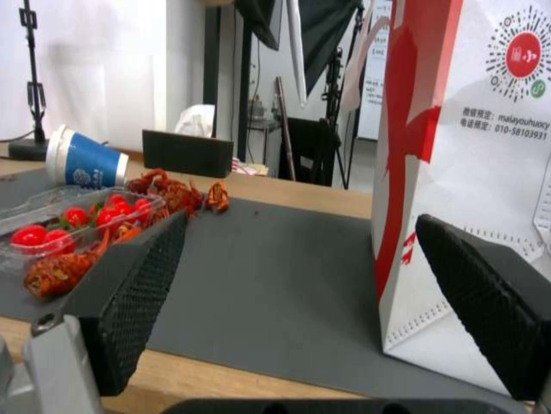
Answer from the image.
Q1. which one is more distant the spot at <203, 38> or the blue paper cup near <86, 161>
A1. the spot at <203, 38>

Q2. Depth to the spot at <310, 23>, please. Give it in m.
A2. 1.272 meters

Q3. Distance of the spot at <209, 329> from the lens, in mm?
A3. 253 millimeters

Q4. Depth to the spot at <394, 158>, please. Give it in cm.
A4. 26.5 centimeters

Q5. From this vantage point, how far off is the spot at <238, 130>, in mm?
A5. 1474 millimeters

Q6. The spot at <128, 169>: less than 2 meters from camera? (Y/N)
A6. Y

